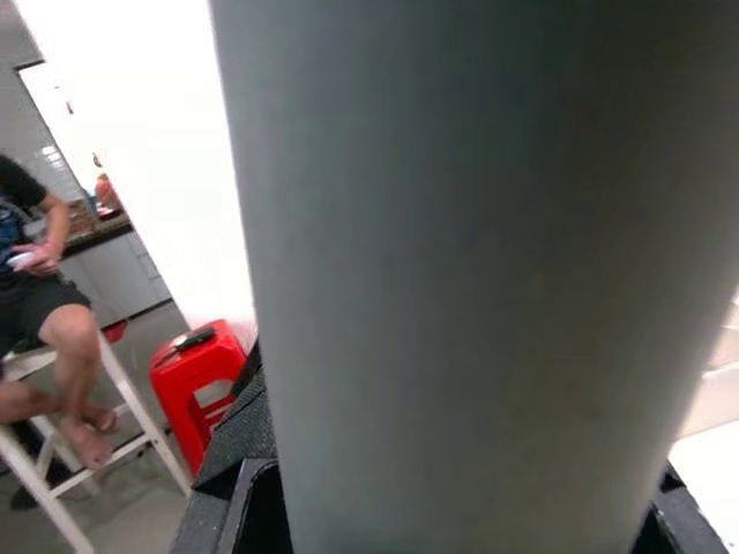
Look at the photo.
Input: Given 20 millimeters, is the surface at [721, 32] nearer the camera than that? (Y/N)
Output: N
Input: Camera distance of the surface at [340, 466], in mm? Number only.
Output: 56
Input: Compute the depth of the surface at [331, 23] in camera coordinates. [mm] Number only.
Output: 38
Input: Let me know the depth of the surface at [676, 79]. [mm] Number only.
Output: 37
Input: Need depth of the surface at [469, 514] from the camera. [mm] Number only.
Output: 54
